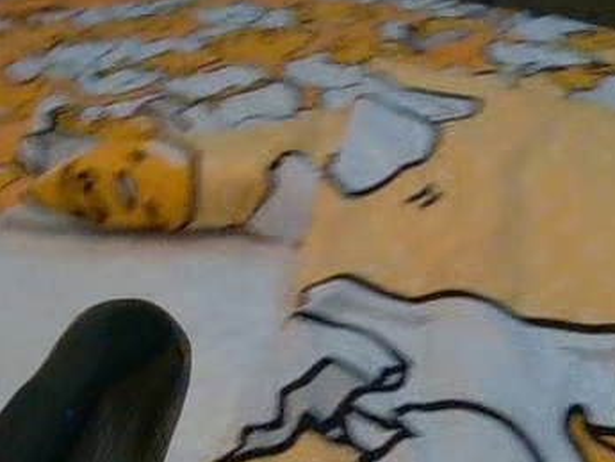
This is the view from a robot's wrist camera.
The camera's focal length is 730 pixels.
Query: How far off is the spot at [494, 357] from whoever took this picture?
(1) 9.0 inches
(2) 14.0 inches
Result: 2
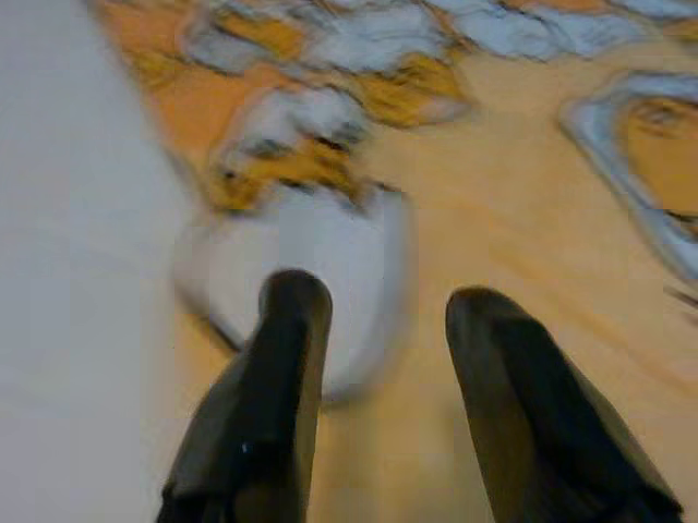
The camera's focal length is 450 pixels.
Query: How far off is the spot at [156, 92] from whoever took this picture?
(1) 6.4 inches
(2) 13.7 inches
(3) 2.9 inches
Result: 2
